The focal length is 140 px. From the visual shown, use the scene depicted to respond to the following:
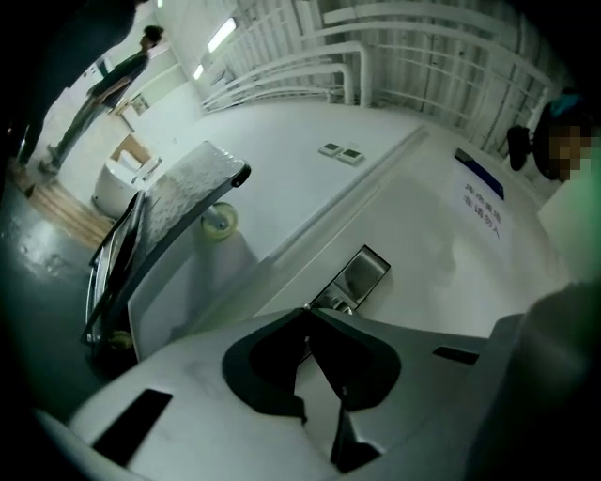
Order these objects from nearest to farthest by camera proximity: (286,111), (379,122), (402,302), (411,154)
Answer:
1. (402,302)
2. (411,154)
3. (379,122)
4. (286,111)

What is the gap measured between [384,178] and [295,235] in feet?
1.150

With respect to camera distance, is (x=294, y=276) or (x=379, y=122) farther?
(x=379, y=122)

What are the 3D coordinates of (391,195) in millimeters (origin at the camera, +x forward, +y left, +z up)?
(376, -264, 131)

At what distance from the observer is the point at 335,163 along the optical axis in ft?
1.711

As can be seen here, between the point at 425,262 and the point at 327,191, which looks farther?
the point at 327,191

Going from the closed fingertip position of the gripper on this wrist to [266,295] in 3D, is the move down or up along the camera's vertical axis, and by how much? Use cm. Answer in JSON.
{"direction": "down", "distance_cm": 8.3}

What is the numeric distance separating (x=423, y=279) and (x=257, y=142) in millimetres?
1063

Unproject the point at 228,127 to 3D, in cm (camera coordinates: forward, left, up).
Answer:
(121.8, 81.5, 124.1)

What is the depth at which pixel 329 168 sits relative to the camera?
1.689 feet

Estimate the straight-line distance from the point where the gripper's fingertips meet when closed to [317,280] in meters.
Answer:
0.210

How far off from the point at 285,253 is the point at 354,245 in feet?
0.574

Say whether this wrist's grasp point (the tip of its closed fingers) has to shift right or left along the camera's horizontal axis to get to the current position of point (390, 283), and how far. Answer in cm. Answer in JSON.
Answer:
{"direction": "right", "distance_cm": 18.6}

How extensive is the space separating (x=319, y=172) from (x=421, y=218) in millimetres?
381

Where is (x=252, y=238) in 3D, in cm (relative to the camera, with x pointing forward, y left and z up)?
(44.0, 16.2, 0.5)

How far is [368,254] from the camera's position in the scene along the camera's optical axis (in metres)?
0.314

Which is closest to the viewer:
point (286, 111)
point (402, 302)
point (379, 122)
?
point (402, 302)

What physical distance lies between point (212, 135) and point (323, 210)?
1720 mm

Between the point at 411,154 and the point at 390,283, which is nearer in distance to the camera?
the point at 390,283

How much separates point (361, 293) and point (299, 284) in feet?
0.457

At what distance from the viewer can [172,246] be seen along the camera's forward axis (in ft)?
1.742

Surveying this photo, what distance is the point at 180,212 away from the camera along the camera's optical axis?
0.961ft

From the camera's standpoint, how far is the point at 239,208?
1.708 ft

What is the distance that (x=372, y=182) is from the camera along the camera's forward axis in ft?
1.357

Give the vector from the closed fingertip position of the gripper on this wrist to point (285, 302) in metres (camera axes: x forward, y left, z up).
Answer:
(0.197, 0.048, -0.091)

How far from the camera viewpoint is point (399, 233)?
322 mm

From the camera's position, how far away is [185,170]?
43.5 cm
